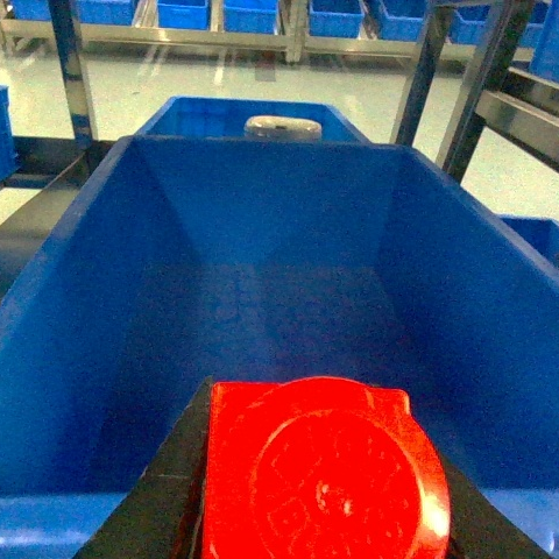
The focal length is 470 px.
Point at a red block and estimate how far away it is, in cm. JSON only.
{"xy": [326, 472], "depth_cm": 6.5}
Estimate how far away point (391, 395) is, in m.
0.075
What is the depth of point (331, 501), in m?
0.062
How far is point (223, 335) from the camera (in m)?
0.518
